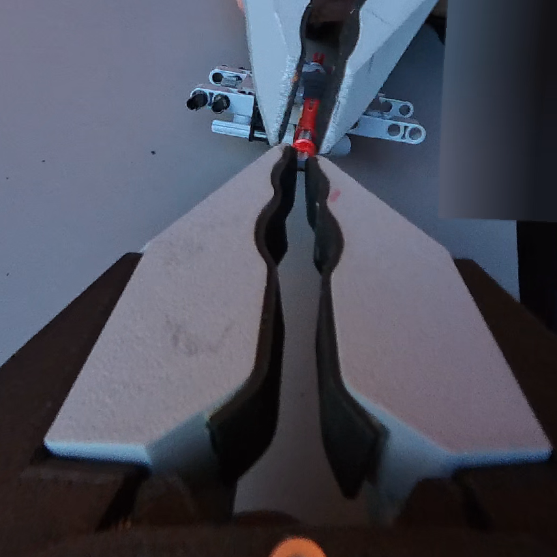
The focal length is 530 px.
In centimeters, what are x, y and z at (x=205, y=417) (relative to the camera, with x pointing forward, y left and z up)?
(7.1, 0.9, -1.7)

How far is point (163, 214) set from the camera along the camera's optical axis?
0.634 feet

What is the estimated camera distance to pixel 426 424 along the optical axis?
0.070m

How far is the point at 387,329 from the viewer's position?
8.2cm

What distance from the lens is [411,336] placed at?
0.081 m

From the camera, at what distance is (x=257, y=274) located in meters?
0.093

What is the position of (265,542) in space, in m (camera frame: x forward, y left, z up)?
(0.056, 0.001, -0.025)

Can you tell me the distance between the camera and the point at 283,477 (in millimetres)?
167

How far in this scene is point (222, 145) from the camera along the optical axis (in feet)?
0.710

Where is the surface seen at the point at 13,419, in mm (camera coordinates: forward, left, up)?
(73, 34, -17)

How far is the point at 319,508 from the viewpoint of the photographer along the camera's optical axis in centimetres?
16.7

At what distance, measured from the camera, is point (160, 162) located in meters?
0.203
